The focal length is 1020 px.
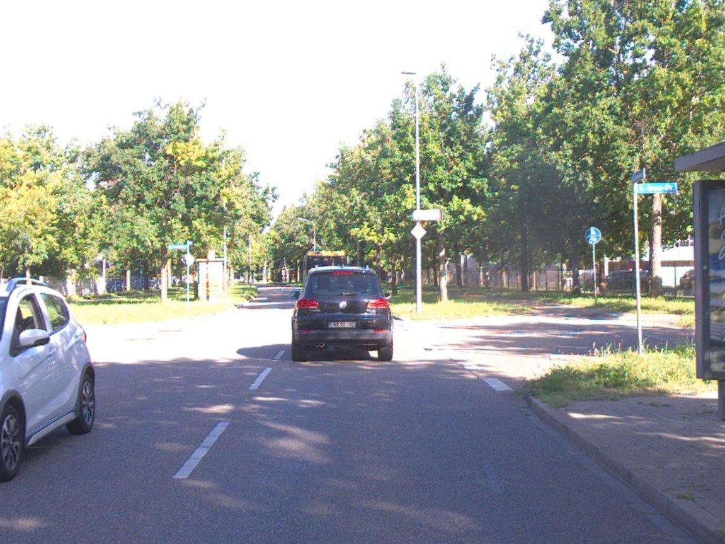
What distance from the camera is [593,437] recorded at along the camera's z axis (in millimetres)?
9372

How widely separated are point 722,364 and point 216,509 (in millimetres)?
5491

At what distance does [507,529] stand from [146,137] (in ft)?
145

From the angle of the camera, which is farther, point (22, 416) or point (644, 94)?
point (644, 94)

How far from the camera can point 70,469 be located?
28.0 feet

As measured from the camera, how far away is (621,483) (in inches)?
315

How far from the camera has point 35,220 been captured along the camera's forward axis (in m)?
63.6

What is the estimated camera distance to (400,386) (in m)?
14.3

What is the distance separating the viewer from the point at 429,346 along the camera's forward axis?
22.1 m

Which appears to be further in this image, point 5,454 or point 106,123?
point 106,123

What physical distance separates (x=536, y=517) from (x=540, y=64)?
59048 millimetres

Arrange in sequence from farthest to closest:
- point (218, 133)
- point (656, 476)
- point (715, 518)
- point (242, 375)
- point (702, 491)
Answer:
point (218, 133)
point (242, 375)
point (656, 476)
point (702, 491)
point (715, 518)

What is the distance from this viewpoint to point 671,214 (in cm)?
4797

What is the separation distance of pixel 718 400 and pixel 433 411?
10.7 ft

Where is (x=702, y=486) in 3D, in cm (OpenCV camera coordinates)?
(243, 147, 723)

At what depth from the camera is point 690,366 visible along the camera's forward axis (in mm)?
14184

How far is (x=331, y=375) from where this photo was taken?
51.5ft

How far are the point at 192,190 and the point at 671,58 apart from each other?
23.7 meters

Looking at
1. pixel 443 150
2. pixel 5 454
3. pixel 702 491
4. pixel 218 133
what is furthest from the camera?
pixel 218 133

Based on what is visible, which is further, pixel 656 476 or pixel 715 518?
pixel 656 476

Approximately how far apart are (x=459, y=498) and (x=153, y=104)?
4616 centimetres

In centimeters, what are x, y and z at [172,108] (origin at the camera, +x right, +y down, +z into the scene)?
(-895, -737, 4828)

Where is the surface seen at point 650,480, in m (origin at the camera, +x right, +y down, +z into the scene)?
(2.15, 1.48, 7.54)
